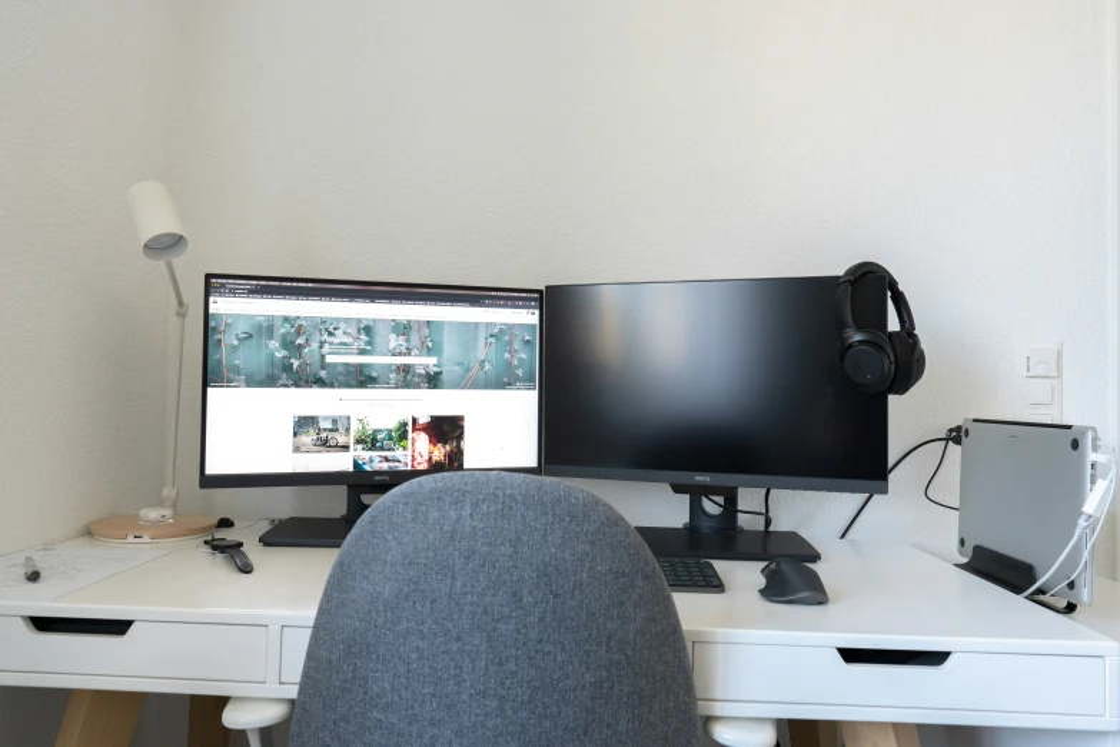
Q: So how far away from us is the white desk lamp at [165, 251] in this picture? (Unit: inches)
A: ~53.6 inches.
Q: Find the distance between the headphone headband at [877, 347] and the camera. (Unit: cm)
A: ~122.5 centimeters.
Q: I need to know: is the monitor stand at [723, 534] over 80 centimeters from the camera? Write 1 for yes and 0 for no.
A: 1
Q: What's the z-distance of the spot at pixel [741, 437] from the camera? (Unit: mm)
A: ~1366 millimeters.
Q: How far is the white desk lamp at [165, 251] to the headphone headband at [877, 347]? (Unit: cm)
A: ~111.7 centimeters.
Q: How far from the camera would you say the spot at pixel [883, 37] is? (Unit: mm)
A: ~1545 millimeters.
